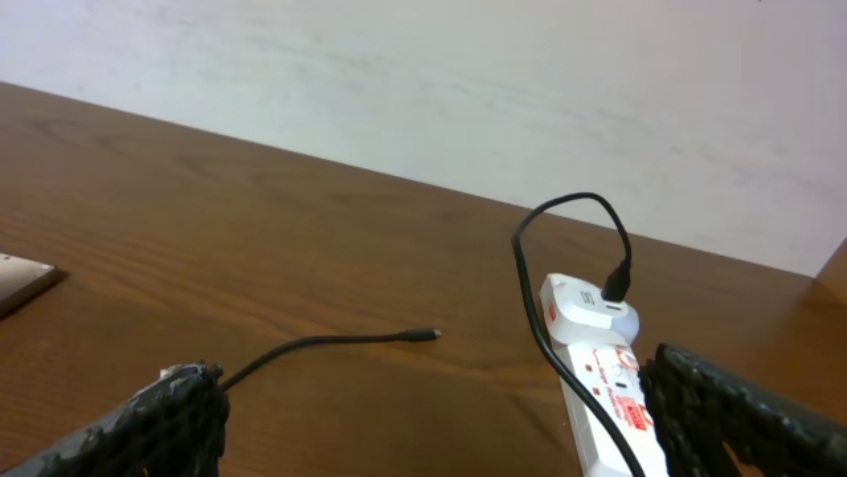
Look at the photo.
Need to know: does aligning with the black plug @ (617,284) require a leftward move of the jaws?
No.
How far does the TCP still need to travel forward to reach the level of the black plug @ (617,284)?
Around 231 mm.
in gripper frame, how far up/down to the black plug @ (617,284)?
Down by 109 mm.
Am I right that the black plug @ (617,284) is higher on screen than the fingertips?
Yes.
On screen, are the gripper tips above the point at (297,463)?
Yes.
